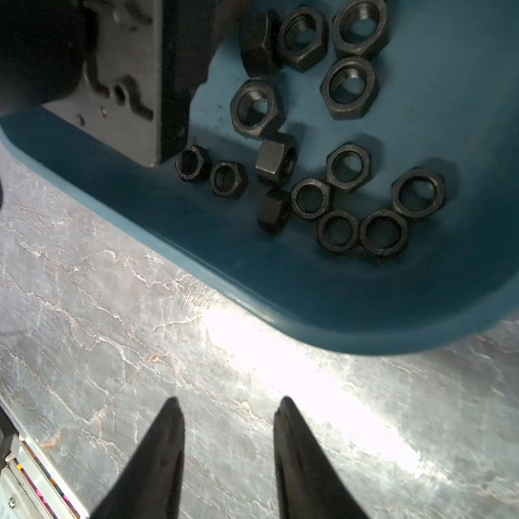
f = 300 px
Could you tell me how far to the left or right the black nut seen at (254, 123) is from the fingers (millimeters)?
Right: 14 millimeters
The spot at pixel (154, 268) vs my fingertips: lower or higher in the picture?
Higher
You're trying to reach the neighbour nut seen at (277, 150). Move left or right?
Right
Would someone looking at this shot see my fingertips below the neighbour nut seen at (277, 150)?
Yes
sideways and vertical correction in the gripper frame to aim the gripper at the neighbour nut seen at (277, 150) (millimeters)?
Right: 22 millimeters; up: 67 millimeters
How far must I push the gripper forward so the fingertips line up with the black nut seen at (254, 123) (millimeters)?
97 millimeters
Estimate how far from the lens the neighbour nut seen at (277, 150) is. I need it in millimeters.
129 millimeters
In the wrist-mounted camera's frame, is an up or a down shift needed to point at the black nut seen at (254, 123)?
Up
